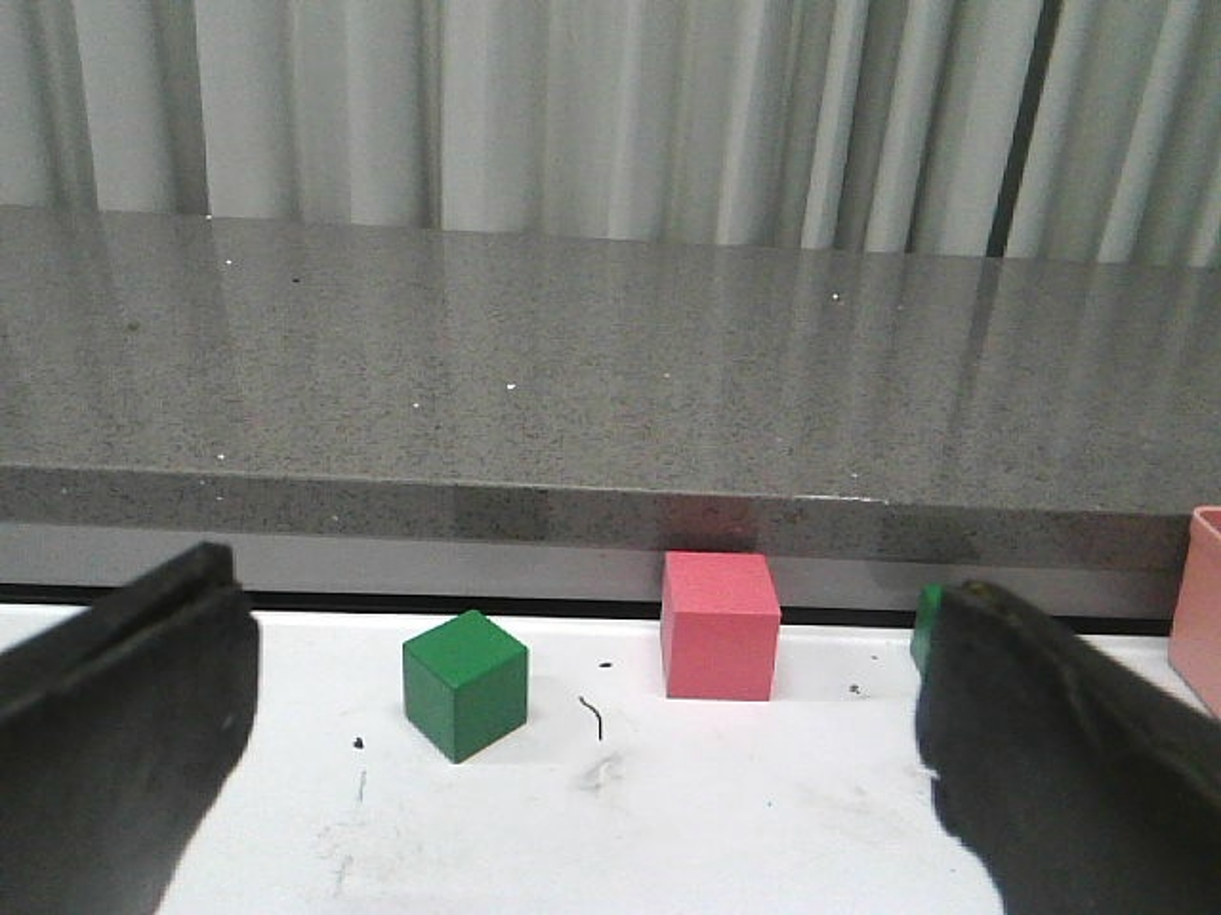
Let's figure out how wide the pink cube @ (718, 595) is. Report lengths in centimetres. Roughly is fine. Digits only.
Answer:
6
